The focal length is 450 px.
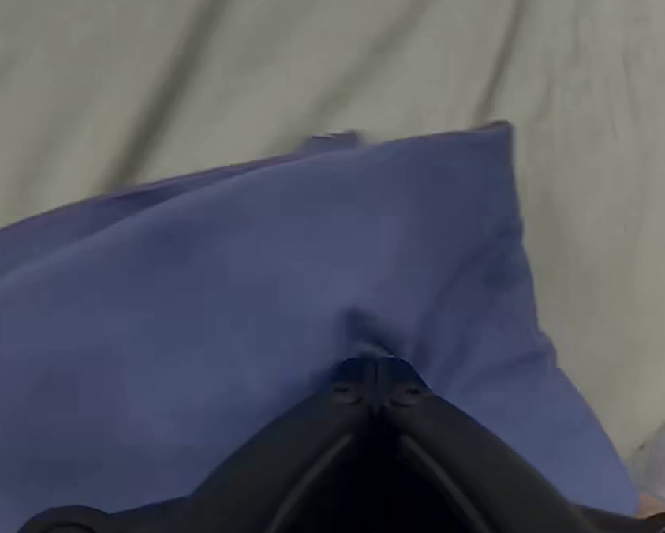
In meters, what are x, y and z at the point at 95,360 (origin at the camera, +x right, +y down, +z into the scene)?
(-0.073, 0.032, 0.128)

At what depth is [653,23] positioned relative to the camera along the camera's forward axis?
23.2 cm

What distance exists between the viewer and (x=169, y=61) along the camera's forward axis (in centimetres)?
16.3

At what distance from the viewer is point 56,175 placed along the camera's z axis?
0.15m

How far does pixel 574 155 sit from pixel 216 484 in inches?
8.23

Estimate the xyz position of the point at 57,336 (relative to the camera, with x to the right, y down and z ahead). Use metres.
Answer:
(-0.086, 0.026, 0.127)

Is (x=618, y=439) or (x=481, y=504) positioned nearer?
(x=481, y=504)

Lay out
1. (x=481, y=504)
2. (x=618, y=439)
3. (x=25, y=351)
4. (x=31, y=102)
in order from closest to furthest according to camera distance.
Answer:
(x=481, y=504) → (x=25, y=351) → (x=31, y=102) → (x=618, y=439)

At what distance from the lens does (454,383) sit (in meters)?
0.15

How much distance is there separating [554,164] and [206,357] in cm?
17.4

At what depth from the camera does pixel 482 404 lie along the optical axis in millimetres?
149

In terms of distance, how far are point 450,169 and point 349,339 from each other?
0.234ft

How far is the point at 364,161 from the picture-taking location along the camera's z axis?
0.15 metres

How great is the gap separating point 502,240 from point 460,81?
0.08 meters

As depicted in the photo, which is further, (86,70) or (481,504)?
(86,70)

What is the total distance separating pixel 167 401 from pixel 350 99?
0.13m

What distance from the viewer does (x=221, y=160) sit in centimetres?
16.2

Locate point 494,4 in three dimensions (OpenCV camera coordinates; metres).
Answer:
(0.086, -0.138, 0.199)

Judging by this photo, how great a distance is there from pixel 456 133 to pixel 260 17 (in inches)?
3.92

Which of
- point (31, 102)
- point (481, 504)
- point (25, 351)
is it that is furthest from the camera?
point (31, 102)

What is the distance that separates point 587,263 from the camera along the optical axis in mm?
192

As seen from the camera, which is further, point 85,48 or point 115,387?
point 85,48

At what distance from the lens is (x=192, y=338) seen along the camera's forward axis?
13.1 centimetres
